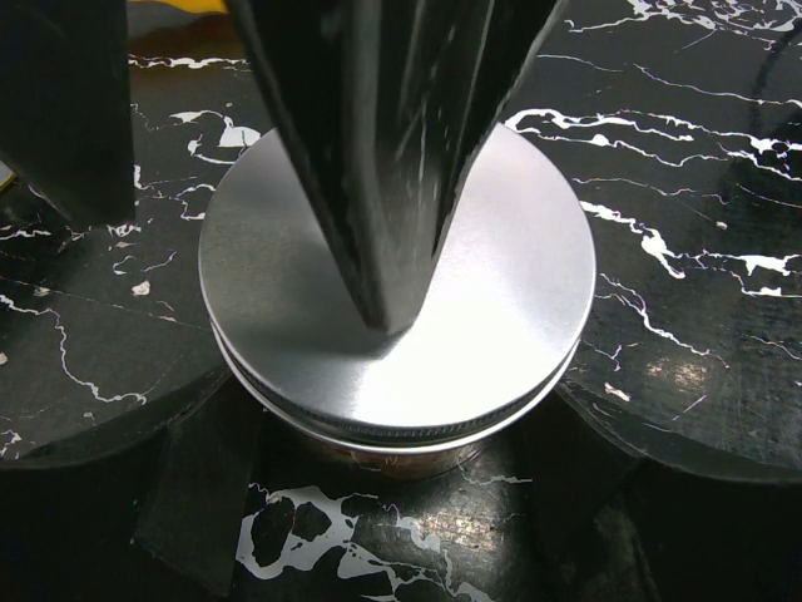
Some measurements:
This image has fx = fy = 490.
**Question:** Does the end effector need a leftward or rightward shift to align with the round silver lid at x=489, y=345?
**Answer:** right

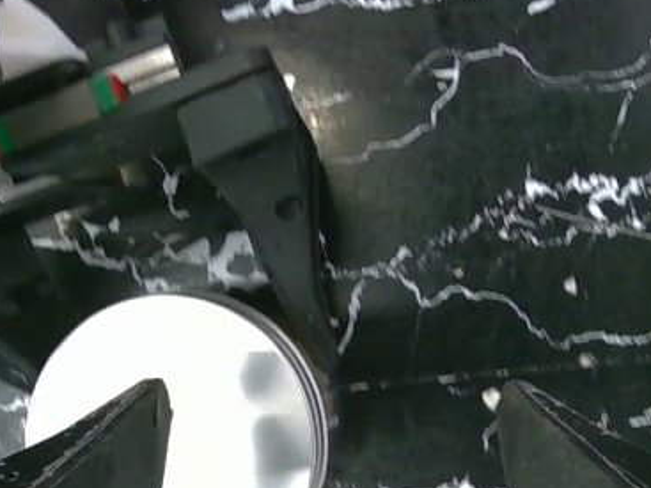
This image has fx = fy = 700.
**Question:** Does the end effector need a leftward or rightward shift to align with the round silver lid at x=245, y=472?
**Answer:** left

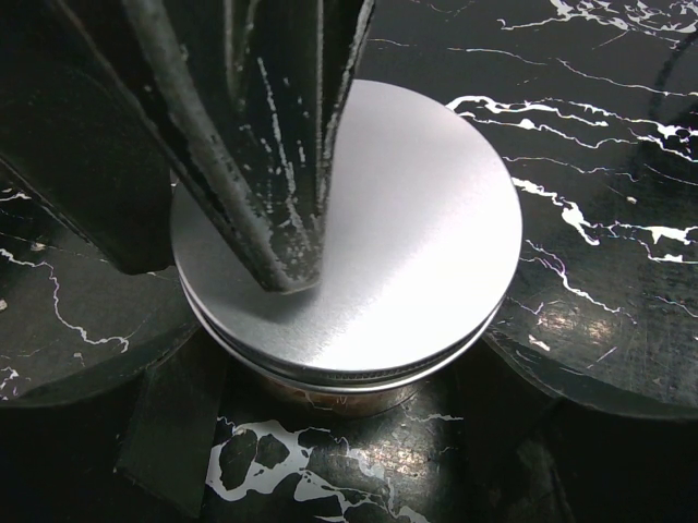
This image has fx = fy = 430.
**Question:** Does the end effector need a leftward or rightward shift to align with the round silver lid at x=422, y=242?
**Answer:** right

